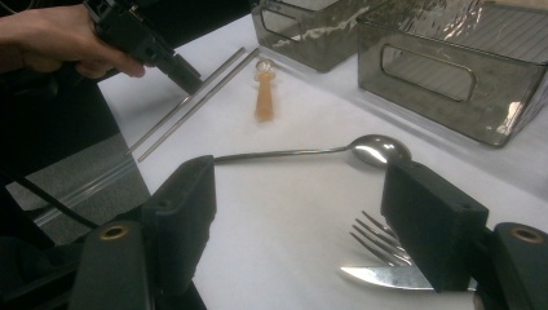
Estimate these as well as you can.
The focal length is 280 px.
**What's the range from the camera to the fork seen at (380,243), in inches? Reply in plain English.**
The depth of the fork seen at (380,243) is 7.5 inches.

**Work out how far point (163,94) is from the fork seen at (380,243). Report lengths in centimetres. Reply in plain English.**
Going straight from point (163,94) to the fork seen at (380,243) covers 33.4 centimetres.

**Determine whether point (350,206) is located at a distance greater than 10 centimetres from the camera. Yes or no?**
Yes

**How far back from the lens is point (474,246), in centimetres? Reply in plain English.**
From the viewpoint of this photo, point (474,246) is 6.8 centimetres away.

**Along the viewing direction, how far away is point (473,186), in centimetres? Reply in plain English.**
The distance from the camera to point (473,186) is 20.7 centimetres.

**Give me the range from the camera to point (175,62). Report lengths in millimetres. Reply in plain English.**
Point (175,62) is at a depth of 327 millimetres.

